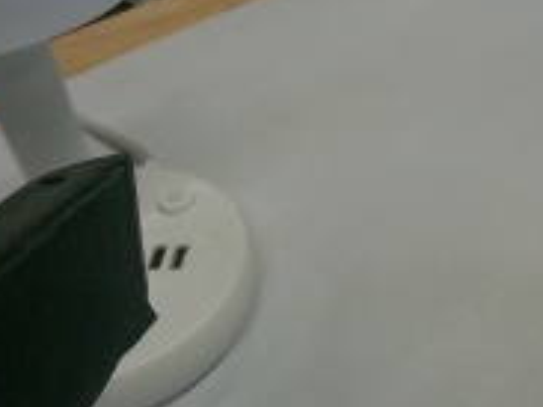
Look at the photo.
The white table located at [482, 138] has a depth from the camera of 34.7 centimetres.
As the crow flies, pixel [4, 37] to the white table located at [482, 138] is 25.4 centimetres.
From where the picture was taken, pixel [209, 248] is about 27.0 centimetres away.
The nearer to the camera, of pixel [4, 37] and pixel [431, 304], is pixel [4, 37].
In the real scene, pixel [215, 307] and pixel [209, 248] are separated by 3.0 centimetres, point to point.
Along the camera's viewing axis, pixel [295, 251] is 30.3 centimetres out.
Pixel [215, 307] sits 25.0 centimetres from the camera.
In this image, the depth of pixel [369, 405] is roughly 24.2 centimetres.
